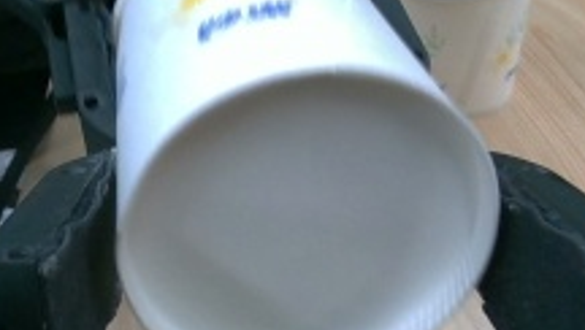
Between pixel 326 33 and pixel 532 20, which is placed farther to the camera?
pixel 532 20

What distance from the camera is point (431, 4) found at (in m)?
0.291

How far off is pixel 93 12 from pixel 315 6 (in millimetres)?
70

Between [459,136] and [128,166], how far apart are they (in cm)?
4.9

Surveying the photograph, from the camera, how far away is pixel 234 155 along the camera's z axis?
0.282ft

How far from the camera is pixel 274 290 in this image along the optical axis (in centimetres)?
9.6

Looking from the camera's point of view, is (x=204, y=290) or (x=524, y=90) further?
(x=524, y=90)

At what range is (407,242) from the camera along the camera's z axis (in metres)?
0.091

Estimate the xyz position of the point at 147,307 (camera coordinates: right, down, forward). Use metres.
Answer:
(-0.021, 0.020, 0.084)

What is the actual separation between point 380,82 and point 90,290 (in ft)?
0.160

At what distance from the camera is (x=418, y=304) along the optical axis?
0.099m

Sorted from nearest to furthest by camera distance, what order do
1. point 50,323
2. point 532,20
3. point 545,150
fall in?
point 50,323, point 545,150, point 532,20

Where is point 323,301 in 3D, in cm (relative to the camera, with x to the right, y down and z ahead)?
(0.5, 2.3, 9.9)

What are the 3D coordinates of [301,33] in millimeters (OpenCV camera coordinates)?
(1, -20, 88)

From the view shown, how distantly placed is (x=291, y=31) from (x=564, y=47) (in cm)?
33.1

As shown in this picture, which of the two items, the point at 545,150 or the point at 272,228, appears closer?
the point at 272,228

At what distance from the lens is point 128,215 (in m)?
0.080

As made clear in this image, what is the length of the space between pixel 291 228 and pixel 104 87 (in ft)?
0.198

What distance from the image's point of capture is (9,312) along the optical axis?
0.215 feet

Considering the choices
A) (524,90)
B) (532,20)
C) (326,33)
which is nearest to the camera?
(326,33)

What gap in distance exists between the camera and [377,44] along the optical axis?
0.089 meters

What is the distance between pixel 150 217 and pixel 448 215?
4.3cm

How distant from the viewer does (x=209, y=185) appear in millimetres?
87
